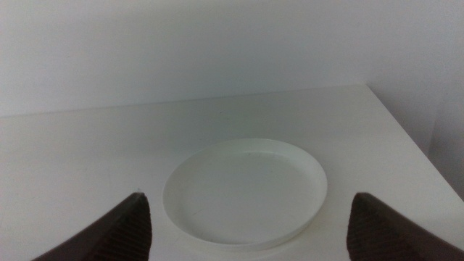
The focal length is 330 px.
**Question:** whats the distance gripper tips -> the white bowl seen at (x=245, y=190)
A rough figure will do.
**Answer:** 10 inches.

